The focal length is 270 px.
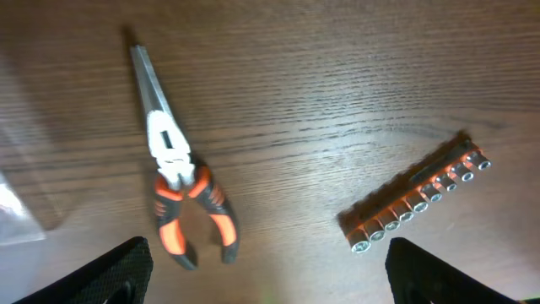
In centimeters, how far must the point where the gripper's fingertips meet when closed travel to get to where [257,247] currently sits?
14.6

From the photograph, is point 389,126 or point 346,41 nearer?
point 346,41

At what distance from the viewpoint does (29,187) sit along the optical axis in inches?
6.30

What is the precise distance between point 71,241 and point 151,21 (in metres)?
0.166

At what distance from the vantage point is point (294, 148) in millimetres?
176

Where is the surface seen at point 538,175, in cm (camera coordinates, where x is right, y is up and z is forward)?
(24.0, -2.1, 24.0)

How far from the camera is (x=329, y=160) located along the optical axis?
18.8cm

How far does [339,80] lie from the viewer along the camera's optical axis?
15.3cm

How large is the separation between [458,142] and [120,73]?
22.4cm

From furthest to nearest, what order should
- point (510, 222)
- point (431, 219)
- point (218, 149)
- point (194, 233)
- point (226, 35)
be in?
point (510, 222), point (431, 219), point (194, 233), point (218, 149), point (226, 35)

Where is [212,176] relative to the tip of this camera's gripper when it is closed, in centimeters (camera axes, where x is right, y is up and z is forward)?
(-3.4, 1.9, 7.3)

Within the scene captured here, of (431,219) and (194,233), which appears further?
(431,219)

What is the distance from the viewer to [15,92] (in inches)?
5.03

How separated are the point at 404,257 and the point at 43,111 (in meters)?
0.171

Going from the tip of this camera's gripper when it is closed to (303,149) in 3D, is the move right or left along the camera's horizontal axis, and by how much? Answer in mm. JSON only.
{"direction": "right", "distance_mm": 23}

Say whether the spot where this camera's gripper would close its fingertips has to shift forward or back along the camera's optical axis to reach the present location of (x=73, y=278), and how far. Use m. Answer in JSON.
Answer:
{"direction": "back", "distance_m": 0.031}

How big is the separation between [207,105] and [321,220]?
13.7 cm

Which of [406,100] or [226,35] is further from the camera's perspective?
[406,100]

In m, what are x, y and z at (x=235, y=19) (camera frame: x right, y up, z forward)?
(-0.015, 0.061, 0.125)

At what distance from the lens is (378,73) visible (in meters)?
0.154

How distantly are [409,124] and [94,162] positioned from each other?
197 mm

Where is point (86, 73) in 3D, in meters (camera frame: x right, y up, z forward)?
(-0.086, 0.036, 0.128)

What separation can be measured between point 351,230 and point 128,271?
0.610 ft

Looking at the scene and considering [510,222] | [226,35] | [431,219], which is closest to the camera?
[226,35]

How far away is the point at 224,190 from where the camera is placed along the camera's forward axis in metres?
0.187

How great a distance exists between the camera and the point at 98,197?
6.79 inches

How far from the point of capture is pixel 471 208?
0.254 metres
